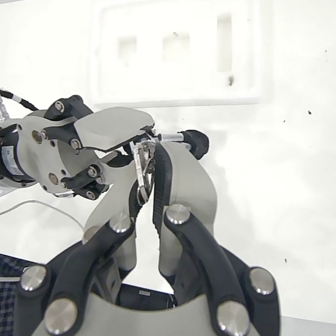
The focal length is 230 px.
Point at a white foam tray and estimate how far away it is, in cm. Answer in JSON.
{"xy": [182, 87], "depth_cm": 40.0}
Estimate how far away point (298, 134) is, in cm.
38.8
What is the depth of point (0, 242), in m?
0.53
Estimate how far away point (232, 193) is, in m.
0.42
